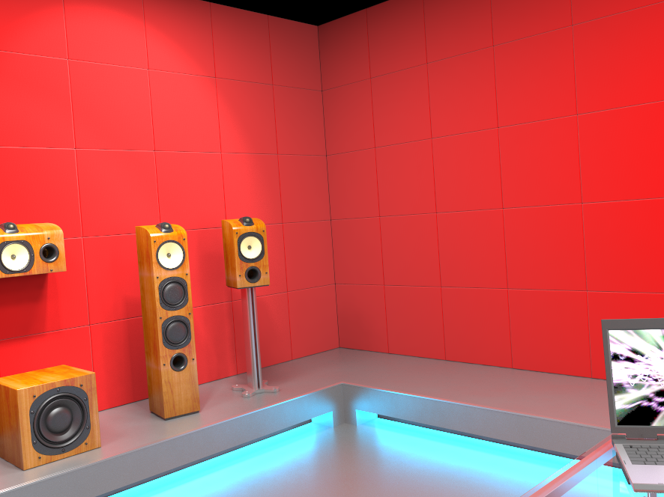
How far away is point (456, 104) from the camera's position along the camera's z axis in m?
4.28

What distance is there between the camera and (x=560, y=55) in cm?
378

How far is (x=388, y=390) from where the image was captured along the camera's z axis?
151 inches

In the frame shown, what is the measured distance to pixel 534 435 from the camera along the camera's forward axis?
10.5 feet

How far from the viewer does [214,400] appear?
12.7ft

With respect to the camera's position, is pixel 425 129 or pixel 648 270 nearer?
pixel 648 270

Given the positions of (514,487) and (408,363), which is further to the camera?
(408,363)

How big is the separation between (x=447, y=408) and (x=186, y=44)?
275 cm

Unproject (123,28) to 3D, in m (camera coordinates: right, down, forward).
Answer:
(-1.24, -1.31, 3.94)

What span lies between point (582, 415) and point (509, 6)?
2.39 meters

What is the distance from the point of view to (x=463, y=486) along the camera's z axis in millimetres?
3046

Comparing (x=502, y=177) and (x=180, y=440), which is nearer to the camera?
(x=180, y=440)

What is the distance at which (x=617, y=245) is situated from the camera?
3641mm

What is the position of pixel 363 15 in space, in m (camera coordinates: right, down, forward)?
(0.23, -1.68, 4.77)

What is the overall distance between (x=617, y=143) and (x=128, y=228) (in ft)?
9.22

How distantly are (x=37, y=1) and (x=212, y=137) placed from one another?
1287 millimetres

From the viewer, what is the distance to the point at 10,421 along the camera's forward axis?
117 inches

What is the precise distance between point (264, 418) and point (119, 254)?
129 cm

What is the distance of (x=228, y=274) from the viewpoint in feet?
13.1

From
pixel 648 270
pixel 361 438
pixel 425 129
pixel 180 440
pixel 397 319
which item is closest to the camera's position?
pixel 180 440

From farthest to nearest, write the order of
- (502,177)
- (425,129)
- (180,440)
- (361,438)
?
1. (425,129)
2. (502,177)
3. (361,438)
4. (180,440)

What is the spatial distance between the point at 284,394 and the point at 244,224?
1028mm

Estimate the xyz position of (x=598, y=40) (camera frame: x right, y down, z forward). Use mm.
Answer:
(1453, -1134, 3620)
